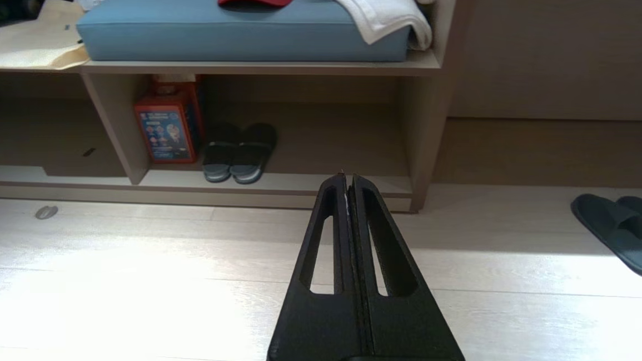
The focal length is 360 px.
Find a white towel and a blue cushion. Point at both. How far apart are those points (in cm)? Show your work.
White towel: pixel (382, 14), depth ≈ 71.1 cm
Blue cushion: pixel (138, 28), depth ≈ 75.6 cm
Gap in the image plane ≈ 50.6 cm
Depth gap = 75.6 - 71.1 = 4.5 cm
Distance = sqrt(gap in the image plane^2 + depth gap^2) = sqrt(50.6^2 + 4.5^2) = 50.8 cm
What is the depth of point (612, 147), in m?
1.234
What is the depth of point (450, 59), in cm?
73.5
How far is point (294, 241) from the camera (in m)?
0.964
